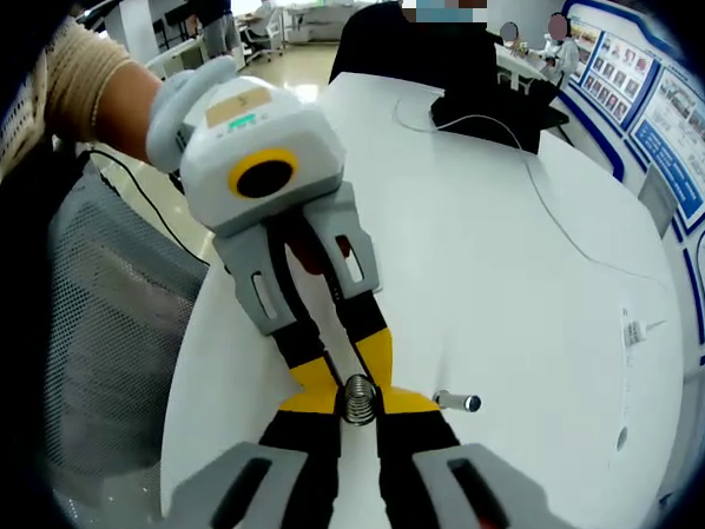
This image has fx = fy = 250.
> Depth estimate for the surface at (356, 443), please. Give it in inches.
About 6.3 inches.
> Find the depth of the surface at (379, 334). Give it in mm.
The depth is 137 millimetres.
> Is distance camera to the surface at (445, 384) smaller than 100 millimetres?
No
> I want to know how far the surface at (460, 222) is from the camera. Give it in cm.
Estimated at 26.2 centimetres.
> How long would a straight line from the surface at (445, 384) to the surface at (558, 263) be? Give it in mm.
It comes to 226 millimetres.
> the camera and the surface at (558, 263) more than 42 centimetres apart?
No
